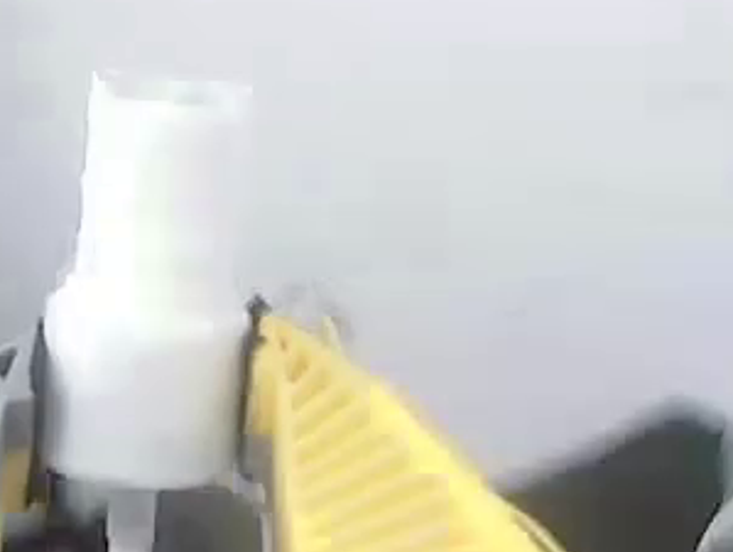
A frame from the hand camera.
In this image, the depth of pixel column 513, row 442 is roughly 99.6 cm.
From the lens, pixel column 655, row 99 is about 79.8 cm away.
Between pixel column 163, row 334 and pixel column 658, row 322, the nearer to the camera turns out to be pixel column 163, row 334.
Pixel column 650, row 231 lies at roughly 83.9 cm from the camera.
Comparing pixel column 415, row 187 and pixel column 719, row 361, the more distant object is pixel column 415, row 187.
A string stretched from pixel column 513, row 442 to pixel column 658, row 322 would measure 19.3 cm.
